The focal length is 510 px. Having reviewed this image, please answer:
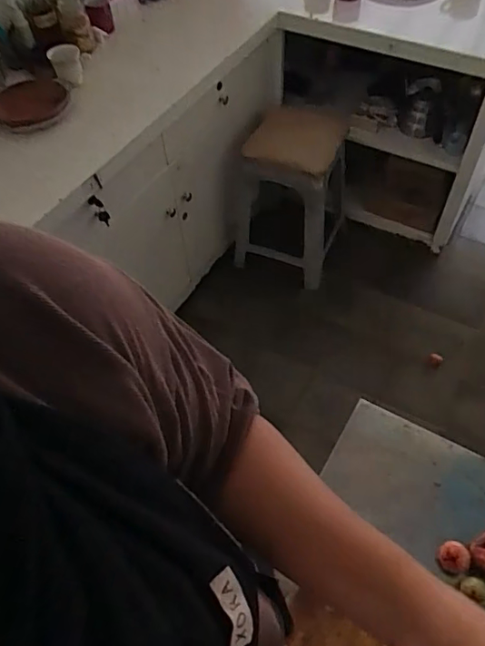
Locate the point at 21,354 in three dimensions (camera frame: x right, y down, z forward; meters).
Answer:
(-0.095, 0.013, 0.220)

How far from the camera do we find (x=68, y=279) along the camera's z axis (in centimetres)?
25.2

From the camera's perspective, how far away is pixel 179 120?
1.316 meters

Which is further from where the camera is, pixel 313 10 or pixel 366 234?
pixel 366 234

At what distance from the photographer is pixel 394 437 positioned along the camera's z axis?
759 mm

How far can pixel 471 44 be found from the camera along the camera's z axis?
174.6 cm

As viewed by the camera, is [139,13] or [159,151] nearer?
[159,151]

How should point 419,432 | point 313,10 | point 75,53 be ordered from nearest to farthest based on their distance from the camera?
point 419,432
point 75,53
point 313,10

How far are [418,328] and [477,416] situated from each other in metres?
0.342

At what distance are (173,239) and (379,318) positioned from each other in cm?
75.3

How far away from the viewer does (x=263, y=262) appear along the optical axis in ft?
6.175

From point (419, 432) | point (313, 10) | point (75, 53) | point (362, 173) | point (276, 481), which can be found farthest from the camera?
point (362, 173)

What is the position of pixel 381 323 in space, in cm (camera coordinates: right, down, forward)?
(47.6, 0.2, 176.3)

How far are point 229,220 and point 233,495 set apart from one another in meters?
1.561

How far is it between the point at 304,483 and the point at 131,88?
1453mm

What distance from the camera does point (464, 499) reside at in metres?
0.694

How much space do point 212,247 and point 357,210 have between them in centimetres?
61.5

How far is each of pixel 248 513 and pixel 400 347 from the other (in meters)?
1.424

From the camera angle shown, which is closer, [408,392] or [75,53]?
[75,53]

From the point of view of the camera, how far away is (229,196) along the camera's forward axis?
1.836m

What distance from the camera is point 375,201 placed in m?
1.947

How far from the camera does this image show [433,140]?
167.5cm

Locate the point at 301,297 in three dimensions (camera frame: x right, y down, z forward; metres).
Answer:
(0.209, -0.092, 1.833)
